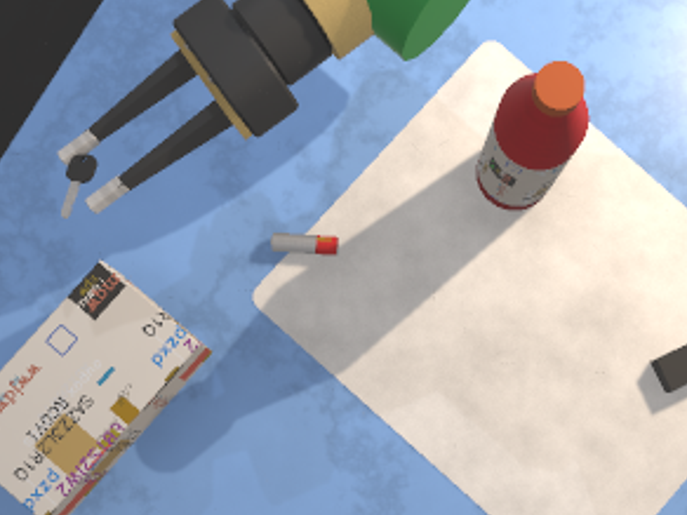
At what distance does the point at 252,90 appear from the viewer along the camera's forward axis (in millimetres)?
654

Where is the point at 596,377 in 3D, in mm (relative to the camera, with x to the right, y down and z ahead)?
(196, 93, 748)

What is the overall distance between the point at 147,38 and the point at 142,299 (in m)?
0.22

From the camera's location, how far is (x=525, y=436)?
2.431 feet

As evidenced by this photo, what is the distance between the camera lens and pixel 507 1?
0.81 metres

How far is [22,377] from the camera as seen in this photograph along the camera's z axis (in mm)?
701

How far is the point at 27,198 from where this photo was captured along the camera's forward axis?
2.583 feet

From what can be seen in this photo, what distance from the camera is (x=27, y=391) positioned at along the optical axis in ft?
2.29

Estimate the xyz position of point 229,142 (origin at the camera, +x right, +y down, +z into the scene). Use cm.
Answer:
(-8.8, -8.8, 79.2)

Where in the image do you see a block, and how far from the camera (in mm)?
(681, 365), 731 mm

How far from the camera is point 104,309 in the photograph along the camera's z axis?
709mm

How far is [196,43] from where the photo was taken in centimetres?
67.3
